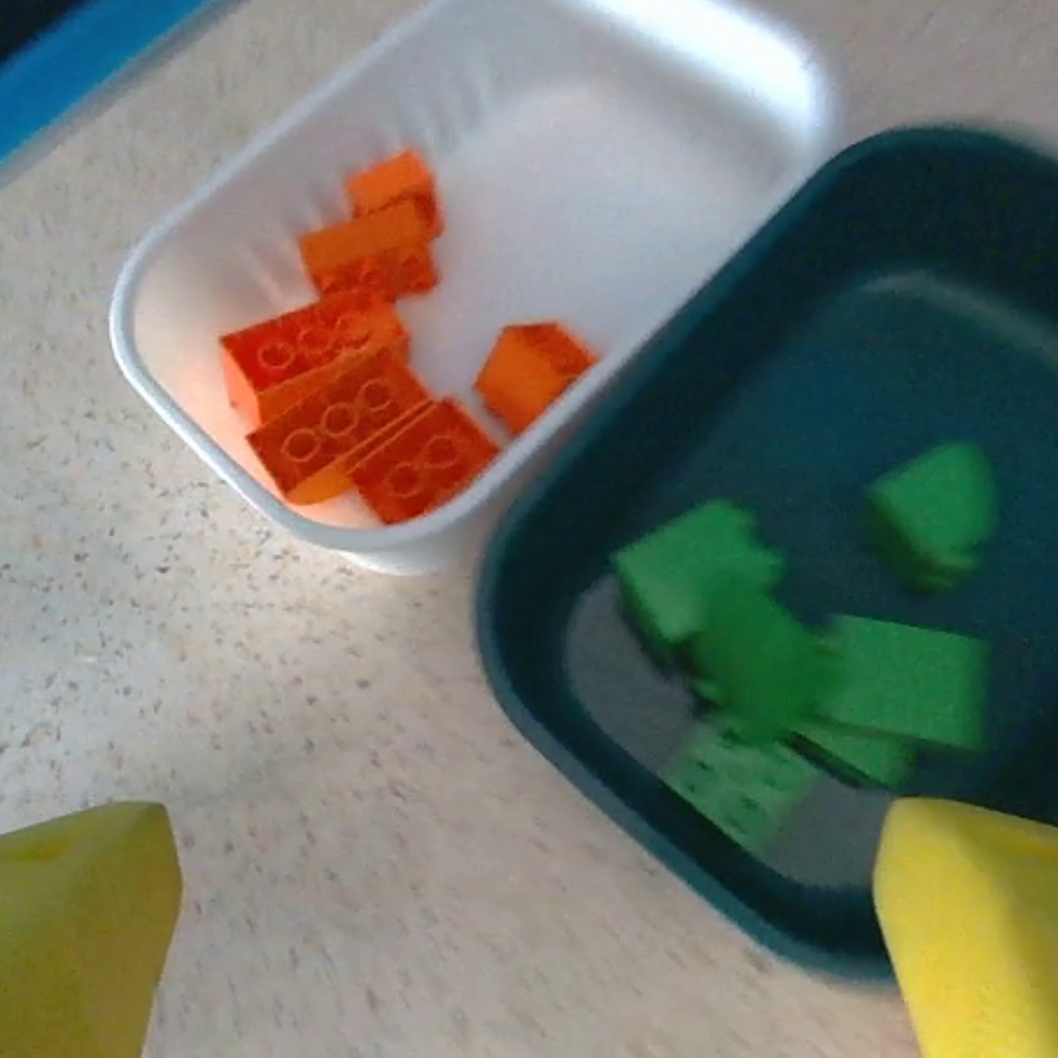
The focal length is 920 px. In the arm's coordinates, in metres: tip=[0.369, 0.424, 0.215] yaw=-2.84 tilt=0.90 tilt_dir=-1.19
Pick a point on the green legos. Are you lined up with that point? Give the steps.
Green legos: pixel (812, 651)
Going straight down, the gripper lands at: (598, 901)
Gap right in the picture ~ 0.062 m
Gap up in the picture ~ 0.060 m
Picture right, in the arm's axes = (cos(yaw), sin(yaw)) = (cos(-2.84), sin(-2.84)) = (-0.955, -0.297)
Picture up, in the arm's axes = (-sin(yaw), cos(yaw)) = (0.297, -0.955)
Move = gap right * picture right + gap up * picture up = 0.062 * (-0.955, -0.297) + 0.060 * (0.297, -0.955) = (-0.041, -0.076) m
Goal = tip + move = (0.369, 0.424) + (-0.041, -0.076) = (0.328, 0.348) m
Distance to move = sqrt((-0.041)**2 + (-0.076)**2) = 0.086 m
Lined up (within 0.02 m)? 0.086 >= 0.02, so no
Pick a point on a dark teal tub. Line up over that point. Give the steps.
Dark teal tub: pixel (544, 616)
Going straight down, the gripper lands at: (598, 901)
Gap right in the picture ~ -0.013 m
Gap up in the picture ~ 0.085 m
Picture right, in the arm's axes = (cos(yaw), sin(yaw)) = (cos(-2.84), sin(-2.84)) = (-0.955, -0.297)
Picture up, in the arm's axes = (-sin(yaw), cos(yaw)) = (0.297, -0.955)
Move = gap right * picture right + gap up * picture up = -0.013 * (-0.955, -0.297) + 0.085 * (0.297, -0.955) = (0.038, -0.077) m
Goal = tip + move = (0.369, 0.424) + (0.038, -0.077) = (0.407, 0.347) m
Distance to move = sqrt(0.038**2 + (-0.077)**2) = 0.086 m
Lined up before the move (within 0.02 m)? 0.086 >= 0.02, so no
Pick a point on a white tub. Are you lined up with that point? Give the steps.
White tub: pixel (695, 45)
Going straight down, the gripper lands at: (598, 901)
Gap right in the picture ~ 0.055 m
Gap up in the picture ~ 0.309 m
Picture right, in the arm's axes = (cos(yaw), sin(yaw)) = (cos(-2.84), sin(-2.84)) = (-0.955, -0.297)
Picture up, in the arm's axes = (-sin(yaw), cos(yaw)) = (0.297, -0.955)
Move = gap right * picture right + gap up * picture up = 0.055 * (-0.955, -0.297) + 0.309 * (0.297, -0.955) = (0.039, -0.311) m
Goal = tip + move = (0.369, 0.424) + (0.039, -0.311) = (0.408, 0.113) m
Distance to move = sqrt(0.039**2 + (-0.311)**2) = 0.313 m
Lined up (within 0.02 m)? 0.313 >= 0.02, so no
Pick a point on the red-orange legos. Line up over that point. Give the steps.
Red-orange legos: pixel (357, 406)
Going straight down, the gripper lands at: (598, 901)
Gap right in the picture ~ -0.080 m
Gap up in the picture ~ 0.167 m
Picture right, in the arm's axes = (cos(yaw), sin(yaw)) = (cos(-2.84), sin(-2.84)) = (-0.955, -0.297)
Picture up, in the arm's axes = (-sin(yaw), cos(yaw)) = (0.297, -0.955)
Move = gap right * picture right + gap up * picture up = -0.080 * (-0.955, -0.297) + 0.167 * (0.297, -0.955) = (0.126, -0.136) m
Goal = tip + move = (0.369, 0.424) + (0.126, -0.136) = (0.495, 0.288) m
Distance to move = sqrt(0.126**2 + (-0.136)**2) = 0.185 m
Lined up before the move (within 0.02 m)? 0.185 >= 0.02, so no
